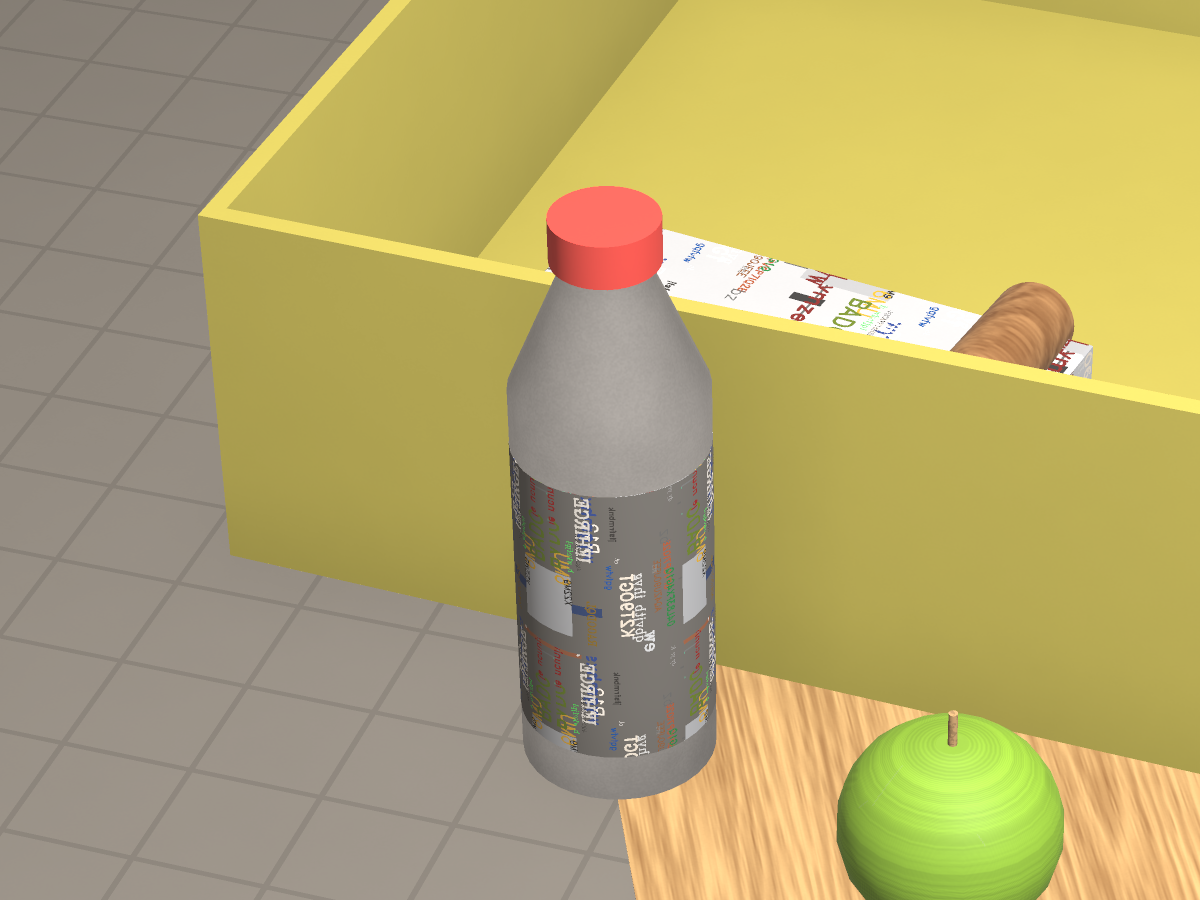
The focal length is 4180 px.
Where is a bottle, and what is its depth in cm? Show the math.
Pixel: (613, 512)
Edges: (511, 495), (713, 490)
Apparent span = sqrt((713 - 511)**2 + (495 - 490)**2) = 202 px
Physical span ~ 5.4 cm
Depth = focal length * physical span / apparent span = 4180 * 5.4 / 202 = 111.7 cm
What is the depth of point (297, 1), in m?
1.531
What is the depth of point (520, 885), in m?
1.127
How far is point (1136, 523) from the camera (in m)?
1.118
